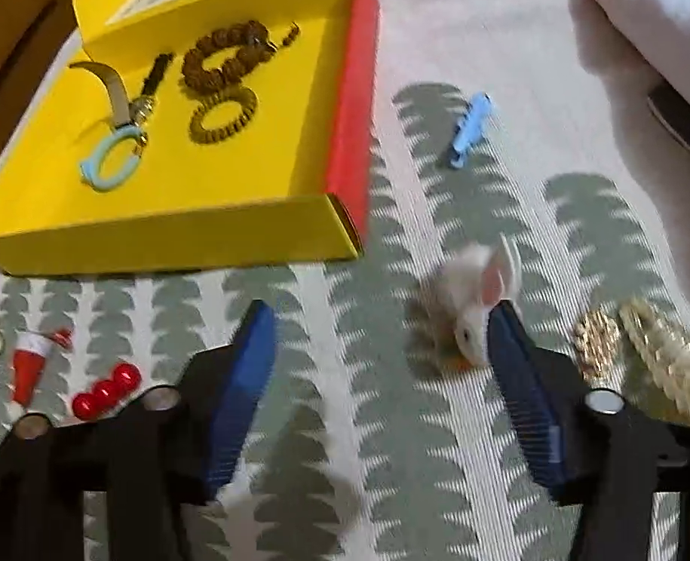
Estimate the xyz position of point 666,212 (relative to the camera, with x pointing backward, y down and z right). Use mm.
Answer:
(-222, -32, 185)

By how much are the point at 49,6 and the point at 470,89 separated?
1339 millimetres

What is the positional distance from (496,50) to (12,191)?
0.43 metres

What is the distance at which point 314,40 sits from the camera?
0.35 m

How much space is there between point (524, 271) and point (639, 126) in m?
0.14

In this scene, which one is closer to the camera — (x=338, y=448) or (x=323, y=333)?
(x=338, y=448)

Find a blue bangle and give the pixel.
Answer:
[112,163]

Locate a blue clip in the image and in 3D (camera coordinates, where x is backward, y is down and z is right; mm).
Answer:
(469,129), at (-257, -88, 73)

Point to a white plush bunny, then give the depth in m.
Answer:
[476, 295], 0.190 m

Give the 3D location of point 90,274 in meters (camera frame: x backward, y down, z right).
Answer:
(-0.330, 0.003, -0.200)

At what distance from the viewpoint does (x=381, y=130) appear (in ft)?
0.94

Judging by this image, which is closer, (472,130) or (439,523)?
(439,523)

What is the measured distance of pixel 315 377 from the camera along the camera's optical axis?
0.24 metres

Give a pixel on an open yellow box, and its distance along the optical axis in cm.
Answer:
[160,242], 25.4 cm

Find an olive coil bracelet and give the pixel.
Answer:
(224, 114)

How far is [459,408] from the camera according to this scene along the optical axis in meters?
0.21

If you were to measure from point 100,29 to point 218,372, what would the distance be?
0.49m

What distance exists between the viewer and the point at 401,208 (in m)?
0.26

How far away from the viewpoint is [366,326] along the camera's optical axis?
23.9cm

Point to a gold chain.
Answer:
[597, 340]

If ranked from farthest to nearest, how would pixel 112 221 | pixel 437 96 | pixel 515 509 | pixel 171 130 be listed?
pixel 171 130 → pixel 437 96 → pixel 112 221 → pixel 515 509

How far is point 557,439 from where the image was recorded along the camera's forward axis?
7.0 cm

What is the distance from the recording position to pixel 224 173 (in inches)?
11.96
